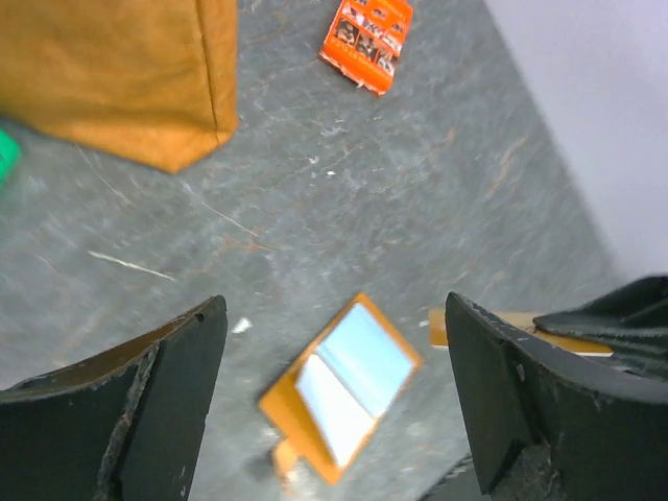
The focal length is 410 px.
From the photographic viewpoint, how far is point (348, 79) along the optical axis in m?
0.527

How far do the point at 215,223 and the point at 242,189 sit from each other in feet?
0.157

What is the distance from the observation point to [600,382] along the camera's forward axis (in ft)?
0.234

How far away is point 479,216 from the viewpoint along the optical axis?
57.8cm

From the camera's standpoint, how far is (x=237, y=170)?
1.361 ft

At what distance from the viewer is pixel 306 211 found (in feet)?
1.445

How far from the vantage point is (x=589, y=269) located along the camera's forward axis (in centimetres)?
67.8

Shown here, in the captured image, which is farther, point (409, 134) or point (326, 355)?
point (409, 134)

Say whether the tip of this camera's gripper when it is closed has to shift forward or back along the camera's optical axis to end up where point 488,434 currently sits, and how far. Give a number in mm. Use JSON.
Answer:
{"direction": "back", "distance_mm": 43}

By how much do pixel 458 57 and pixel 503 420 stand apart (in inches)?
27.21

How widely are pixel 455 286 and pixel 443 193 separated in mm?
128

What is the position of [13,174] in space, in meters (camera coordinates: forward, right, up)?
(0.318, -0.258, 0.061)

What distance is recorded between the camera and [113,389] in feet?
0.244

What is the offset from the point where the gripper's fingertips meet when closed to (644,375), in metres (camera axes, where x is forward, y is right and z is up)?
(0.042, 0.146, -0.039)

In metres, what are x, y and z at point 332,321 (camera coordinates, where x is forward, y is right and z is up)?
(0.415, -0.008, -0.071)

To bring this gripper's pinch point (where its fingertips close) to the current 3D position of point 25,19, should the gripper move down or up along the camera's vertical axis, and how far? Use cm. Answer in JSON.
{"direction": "up", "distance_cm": 16.4}

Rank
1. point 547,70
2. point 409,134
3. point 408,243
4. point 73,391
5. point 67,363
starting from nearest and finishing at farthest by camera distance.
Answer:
1. point 73,391
2. point 67,363
3. point 408,243
4. point 409,134
5. point 547,70

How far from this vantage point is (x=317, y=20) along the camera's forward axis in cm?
53.1

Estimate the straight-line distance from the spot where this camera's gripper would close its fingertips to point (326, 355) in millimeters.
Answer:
260

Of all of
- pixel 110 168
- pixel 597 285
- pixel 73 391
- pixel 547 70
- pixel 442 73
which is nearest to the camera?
pixel 73 391

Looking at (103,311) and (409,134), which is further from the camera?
(409,134)

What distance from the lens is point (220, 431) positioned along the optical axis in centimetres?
33.9

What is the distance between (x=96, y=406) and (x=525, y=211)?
0.662 metres

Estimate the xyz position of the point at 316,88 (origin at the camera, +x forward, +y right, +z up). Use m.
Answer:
(0.497, -0.029, 0.199)

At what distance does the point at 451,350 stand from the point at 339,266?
30.2 centimetres

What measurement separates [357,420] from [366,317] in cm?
10.1
